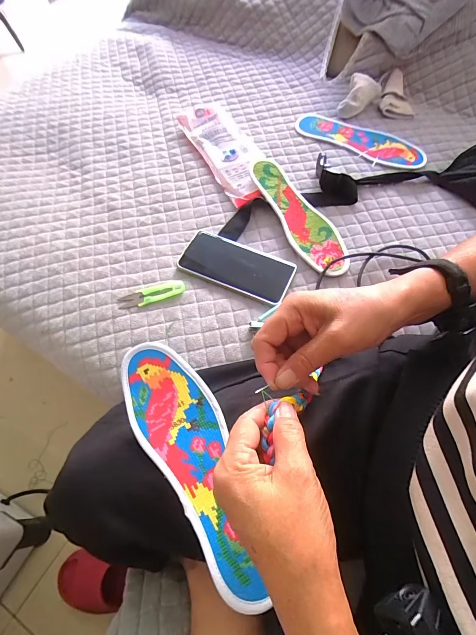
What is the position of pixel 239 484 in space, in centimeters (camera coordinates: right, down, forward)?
(0.2, 10.0, 18.7)

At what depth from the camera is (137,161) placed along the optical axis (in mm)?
596

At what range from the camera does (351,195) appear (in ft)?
1.697

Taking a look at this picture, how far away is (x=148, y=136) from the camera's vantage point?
2.057 feet

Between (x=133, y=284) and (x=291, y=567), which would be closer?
(x=291, y=567)

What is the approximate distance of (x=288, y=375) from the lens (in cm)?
24.7

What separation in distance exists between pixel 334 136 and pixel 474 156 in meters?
0.241

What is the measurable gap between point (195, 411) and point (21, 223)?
17.94 inches

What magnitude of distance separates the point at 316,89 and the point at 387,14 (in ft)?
0.612

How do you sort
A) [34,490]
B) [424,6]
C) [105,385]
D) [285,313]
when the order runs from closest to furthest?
[285,313] → [105,385] → [424,6] → [34,490]

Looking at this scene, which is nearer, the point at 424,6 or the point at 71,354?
the point at 71,354

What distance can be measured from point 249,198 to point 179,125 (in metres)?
0.235

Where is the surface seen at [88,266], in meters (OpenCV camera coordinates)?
(-0.218, -0.074, 0.484)

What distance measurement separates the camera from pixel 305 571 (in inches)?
6.08

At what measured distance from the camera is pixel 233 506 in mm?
183

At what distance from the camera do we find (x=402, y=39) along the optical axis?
63.5 cm

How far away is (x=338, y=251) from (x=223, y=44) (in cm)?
65.0

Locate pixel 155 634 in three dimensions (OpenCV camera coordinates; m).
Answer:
(-0.081, 0.313, 0.307)

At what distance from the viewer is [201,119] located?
0.617m

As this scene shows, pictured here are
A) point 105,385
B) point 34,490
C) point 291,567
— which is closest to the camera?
point 291,567

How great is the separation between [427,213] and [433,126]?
0.242 meters

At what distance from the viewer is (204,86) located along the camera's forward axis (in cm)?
71.3

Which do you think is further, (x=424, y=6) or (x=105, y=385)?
(x=424, y=6)
